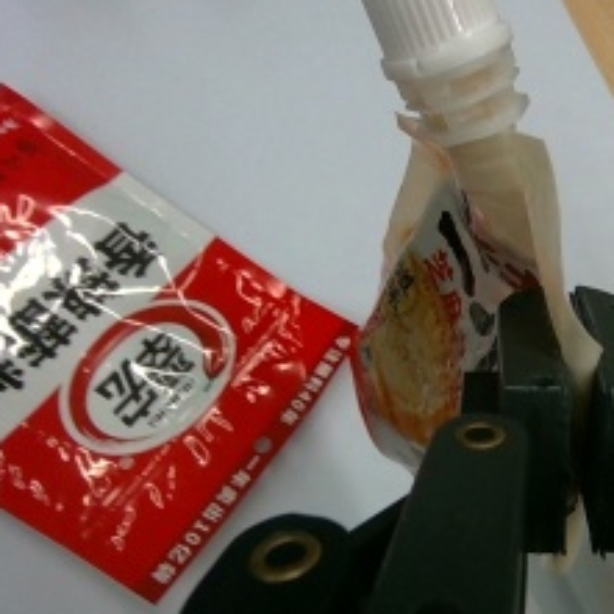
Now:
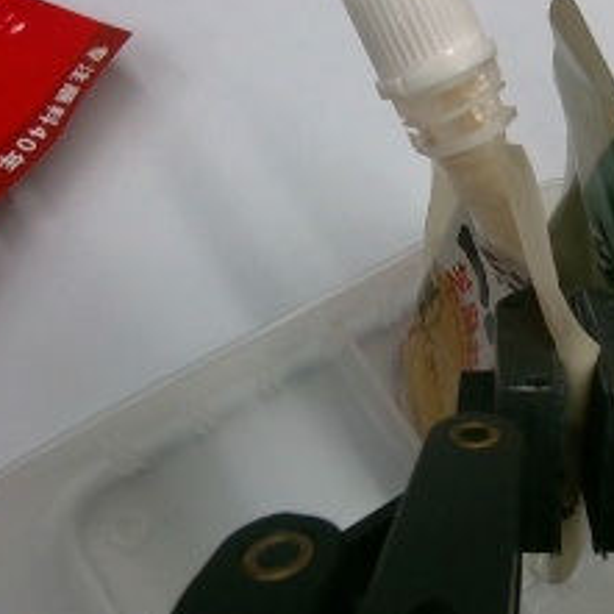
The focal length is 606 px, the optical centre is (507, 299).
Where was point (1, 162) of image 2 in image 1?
[283, 417]
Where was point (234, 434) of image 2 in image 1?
hidden
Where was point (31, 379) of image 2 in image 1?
hidden
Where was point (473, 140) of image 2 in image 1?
moved
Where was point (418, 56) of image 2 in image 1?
moved
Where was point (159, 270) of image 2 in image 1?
[359, 486]
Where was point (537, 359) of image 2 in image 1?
on the gripper
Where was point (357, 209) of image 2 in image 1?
hidden
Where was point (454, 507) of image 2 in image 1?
on the gripper
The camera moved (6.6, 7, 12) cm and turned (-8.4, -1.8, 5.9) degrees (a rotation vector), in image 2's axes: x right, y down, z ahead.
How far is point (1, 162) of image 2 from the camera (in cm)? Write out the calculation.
Same point in image 1: (283, 417)
Lens distortion: small
Corrected for the turn = (283, 417) rotated by (8.4, 1.8, -5.9) degrees = (317, 347)
Disparity in x = 317 − 1 = 316 px
Pixels from centre = 317 − 507 = -190 px
Depth = (focal length × move right − pixels from centre × move ahead) ÷ disparity = (606 × 6.6 − (-190) × 12) ÷ 316 = (3999.6 − (-2280)) ÷ 316 = 6279.6 ÷ 316 = 19.9 cm
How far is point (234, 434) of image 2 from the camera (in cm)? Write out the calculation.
Same point in image 1: hidden, so can't triangulate
Estimated depth ≈ 21.6 cm
